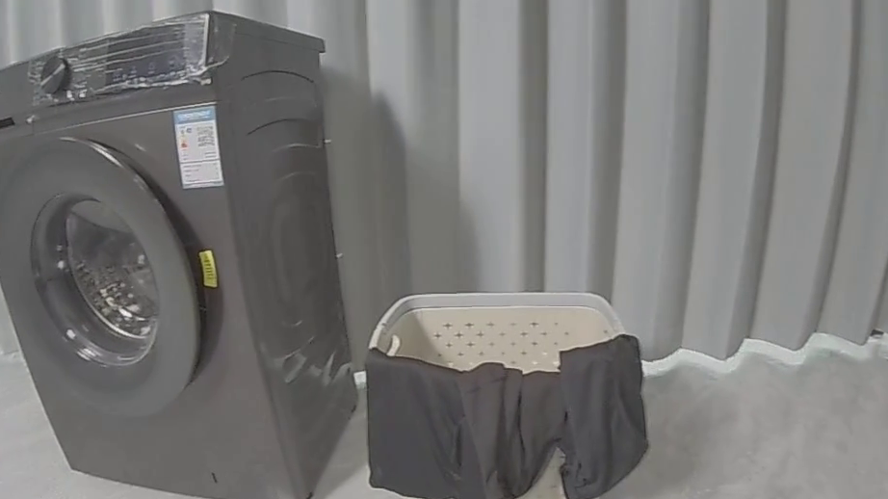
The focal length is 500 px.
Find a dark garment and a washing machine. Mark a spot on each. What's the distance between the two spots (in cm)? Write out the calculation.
Dark garment: at (470, 438), depth ~ 66.9 cm
Washing machine: at (155, 192), depth ~ 63.1 cm
Gap across the image ~ 58.0 cm
Depth gap = 66.9 - 63.1 = 3.8 cm
Straight-line distance = sqrt(gap across the image**2 + depth gap**2) = sqrt(58.0**2 + 3.8**2) = 58.1 cm
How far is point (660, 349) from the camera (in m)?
1.329
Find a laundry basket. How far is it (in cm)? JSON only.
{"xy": [463, 330], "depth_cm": 92.8}
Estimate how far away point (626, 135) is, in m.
1.196
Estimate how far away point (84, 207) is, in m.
0.690
